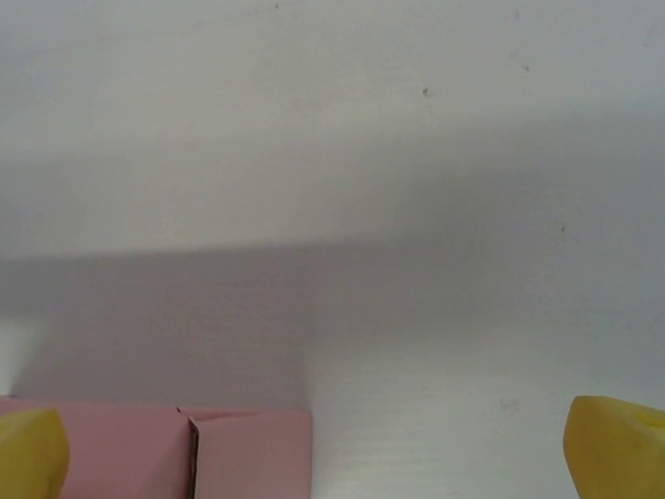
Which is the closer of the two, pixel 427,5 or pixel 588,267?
Pixel 588,267.
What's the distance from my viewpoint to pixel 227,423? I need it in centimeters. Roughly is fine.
Around 13 centimeters.
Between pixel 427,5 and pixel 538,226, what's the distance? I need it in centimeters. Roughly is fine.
Around 12 centimeters.
